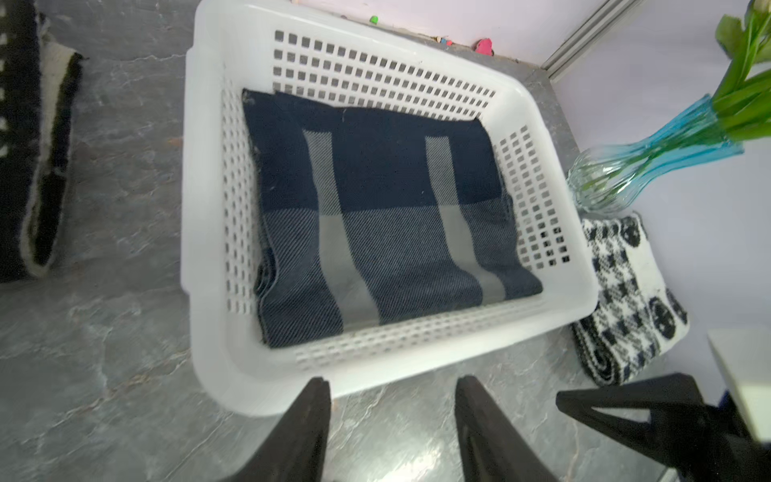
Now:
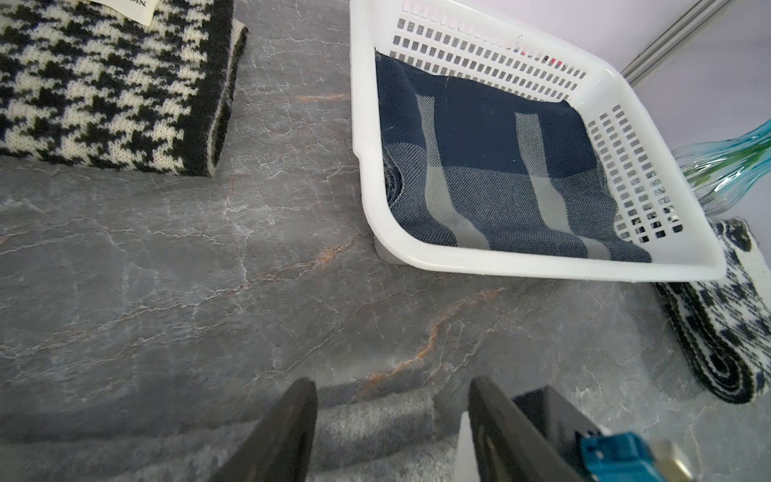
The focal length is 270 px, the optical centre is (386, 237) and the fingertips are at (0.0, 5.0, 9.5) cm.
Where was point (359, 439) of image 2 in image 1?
out of view
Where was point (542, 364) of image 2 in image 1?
[445, 395]
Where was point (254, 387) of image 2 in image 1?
out of view
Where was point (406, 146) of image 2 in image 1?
[288, 213]
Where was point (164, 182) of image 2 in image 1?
out of view
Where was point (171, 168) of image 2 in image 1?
out of view
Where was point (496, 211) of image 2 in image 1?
[401, 254]
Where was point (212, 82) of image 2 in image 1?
[16, 164]
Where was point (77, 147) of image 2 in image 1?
out of view
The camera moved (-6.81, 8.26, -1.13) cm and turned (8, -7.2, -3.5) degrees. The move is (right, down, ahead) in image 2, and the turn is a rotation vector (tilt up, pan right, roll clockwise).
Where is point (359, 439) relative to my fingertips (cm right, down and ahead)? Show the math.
In image 1: out of view, so can't triangulate
Depth ≈ 18.9 cm
Right of the camera ≈ -1.9 cm
Down from the camera ≈ 13.2 cm
From the fingertips = (right, down, depth) − fingertips = (-1.9, 13.2, 18.9) − (0.0, 5.0, 9.5) = (-1.9, 8.2, 9.4) cm
Between the fingers? no
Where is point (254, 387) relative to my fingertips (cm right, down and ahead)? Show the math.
In image 1: out of view, so can't triangulate
Depth ≈ 18.1 cm
Right of the camera ≈ -8.9 cm
Down from the camera ≈ 9.4 cm
From the fingertips = (right, down, depth) − fingertips = (-8.9, 9.4, 18.1) − (0.0, 5.0, 9.5) = (-8.9, 4.4, 8.6) cm
Between the fingers? no
